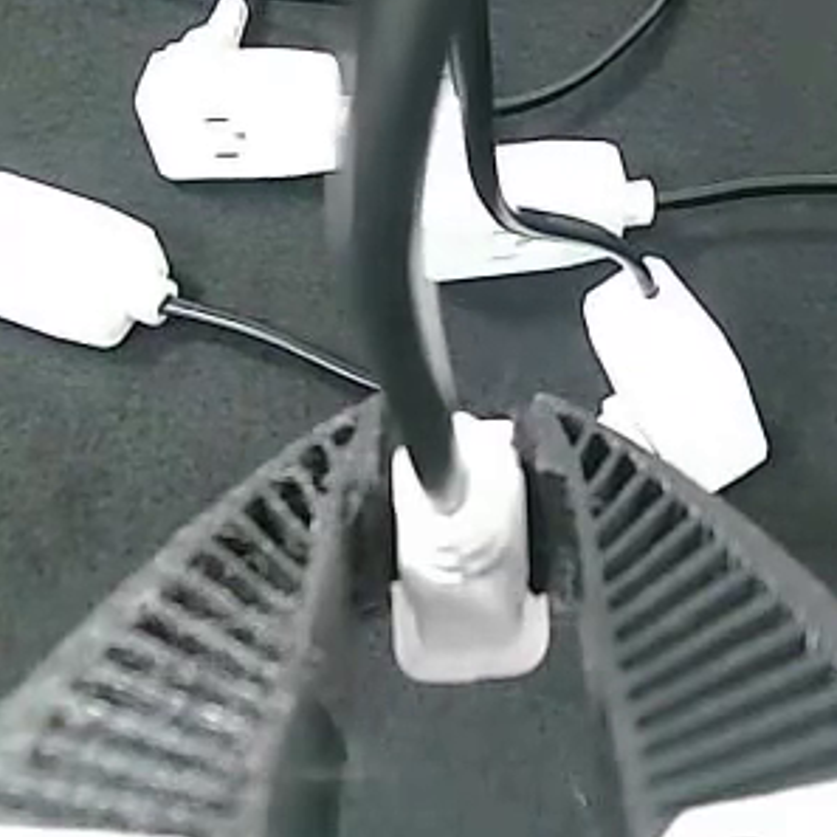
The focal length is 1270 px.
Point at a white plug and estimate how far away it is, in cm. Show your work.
Position in the image: (469, 598)
Edge pixels: (398, 548), (528, 548)
Apparent size = 528 - 398 = 130 px
Actual size: about 1.2 cm
Depth = focal length * actual size / apparent size = 1270 * 1.2 / 130 = 11.7 cm
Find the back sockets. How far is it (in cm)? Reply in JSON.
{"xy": [238, 108], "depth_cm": 30.2}
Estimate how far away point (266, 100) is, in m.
0.302
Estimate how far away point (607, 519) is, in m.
0.115
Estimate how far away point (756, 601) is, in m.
0.103
